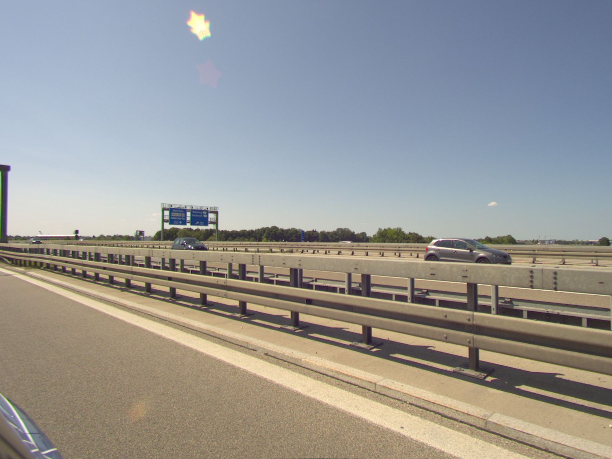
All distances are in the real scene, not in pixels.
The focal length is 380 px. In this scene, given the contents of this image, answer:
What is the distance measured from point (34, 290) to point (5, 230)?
26.4 meters

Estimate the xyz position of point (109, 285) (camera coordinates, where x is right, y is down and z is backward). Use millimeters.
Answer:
(-5680, 1563, -11320)

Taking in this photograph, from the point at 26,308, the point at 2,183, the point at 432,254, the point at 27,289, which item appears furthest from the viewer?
the point at 2,183

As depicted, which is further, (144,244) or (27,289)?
(144,244)

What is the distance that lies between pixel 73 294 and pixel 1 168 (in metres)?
29.2

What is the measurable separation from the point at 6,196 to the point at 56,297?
2878 cm

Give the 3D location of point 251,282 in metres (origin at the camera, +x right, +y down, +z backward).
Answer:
(-1.33, 1.27, -9.56)

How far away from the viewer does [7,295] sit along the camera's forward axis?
10.4 metres

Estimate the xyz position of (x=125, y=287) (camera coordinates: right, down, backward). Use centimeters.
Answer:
(-477, 151, -1035)

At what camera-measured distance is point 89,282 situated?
12.5 meters

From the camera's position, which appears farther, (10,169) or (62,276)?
(10,169)

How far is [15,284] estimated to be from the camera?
42.1 feet

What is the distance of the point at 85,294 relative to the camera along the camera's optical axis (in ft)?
32.4

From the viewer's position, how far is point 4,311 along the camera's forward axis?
26.5 feet

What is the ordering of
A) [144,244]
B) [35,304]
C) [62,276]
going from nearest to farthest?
[35,304]
[62,276]
[144,244]

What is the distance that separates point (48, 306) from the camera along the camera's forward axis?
334 inches

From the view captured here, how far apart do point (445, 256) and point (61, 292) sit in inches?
608

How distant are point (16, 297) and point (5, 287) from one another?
2.86 metres

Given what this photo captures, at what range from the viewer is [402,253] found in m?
19.6

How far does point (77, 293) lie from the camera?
33.9 feet

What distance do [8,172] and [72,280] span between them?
84.1 feet

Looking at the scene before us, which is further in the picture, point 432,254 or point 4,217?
point 4,217

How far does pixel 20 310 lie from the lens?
816 centimetres
